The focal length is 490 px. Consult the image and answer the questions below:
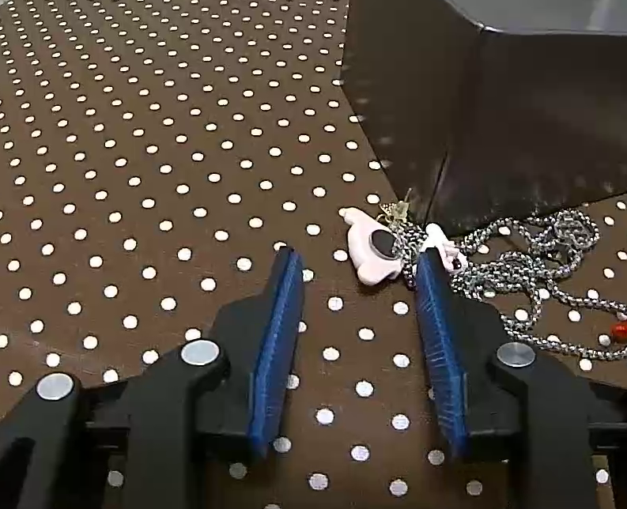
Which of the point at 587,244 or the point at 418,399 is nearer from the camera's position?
the point at 418,399

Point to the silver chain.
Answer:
(545,270)

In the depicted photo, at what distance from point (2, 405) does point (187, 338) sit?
0.173 ft

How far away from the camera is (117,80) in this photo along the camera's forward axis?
18.4cm

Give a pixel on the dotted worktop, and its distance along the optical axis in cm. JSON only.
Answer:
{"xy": [118, 144], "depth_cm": 15.9}

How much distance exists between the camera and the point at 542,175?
131 mm

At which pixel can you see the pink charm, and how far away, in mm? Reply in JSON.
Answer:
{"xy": [372, 246], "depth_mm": 133}

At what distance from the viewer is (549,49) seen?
0.095 meters

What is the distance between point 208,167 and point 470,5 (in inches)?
3.75

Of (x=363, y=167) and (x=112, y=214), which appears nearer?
(x=112, y=214)

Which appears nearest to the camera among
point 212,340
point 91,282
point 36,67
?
point 212,340

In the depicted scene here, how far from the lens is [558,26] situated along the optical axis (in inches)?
3.68

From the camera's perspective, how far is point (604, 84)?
0.356 feet

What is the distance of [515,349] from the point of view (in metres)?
0.081

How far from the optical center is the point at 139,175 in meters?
0.151

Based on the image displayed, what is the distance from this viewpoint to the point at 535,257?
0.455 ft

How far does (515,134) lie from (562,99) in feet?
0.053

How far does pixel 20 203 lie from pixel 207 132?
0.233 ft

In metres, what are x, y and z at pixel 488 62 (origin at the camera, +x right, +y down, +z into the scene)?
(0.038, -0.041, 0.095)

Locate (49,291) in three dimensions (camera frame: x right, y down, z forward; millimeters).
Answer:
(-72, 14, 121)
